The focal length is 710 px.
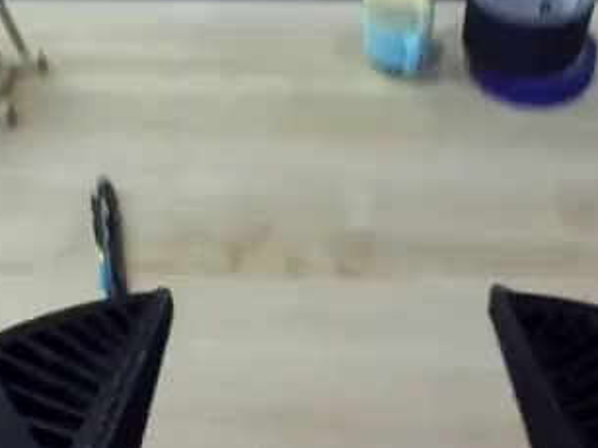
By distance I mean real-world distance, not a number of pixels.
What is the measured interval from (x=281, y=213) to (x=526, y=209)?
168 mm

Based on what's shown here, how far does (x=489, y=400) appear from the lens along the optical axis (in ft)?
1.30

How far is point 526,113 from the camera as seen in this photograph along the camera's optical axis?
0.54 meters

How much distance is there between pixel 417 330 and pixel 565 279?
0.10 meters

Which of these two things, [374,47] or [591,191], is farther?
[374,47]

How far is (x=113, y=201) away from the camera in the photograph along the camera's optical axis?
0.50m

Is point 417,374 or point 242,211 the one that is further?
point 242,211

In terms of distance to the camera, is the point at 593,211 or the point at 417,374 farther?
the point at 593,211

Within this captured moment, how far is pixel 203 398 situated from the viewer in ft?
1.34

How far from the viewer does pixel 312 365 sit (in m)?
0.42

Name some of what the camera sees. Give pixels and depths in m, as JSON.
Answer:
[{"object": "pen", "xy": [106, 230], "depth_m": 0.481}]

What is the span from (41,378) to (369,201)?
1.212 feet

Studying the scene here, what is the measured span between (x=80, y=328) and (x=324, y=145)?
1.275 feet

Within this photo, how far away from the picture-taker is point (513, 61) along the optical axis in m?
0.53

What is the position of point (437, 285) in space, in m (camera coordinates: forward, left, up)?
(0.447, -0.088, -0.039)

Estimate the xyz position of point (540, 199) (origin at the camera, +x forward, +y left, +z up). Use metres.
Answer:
(0.488, -0.167, 0.017)

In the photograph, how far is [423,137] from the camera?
533mm

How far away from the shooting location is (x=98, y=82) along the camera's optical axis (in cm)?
59.8
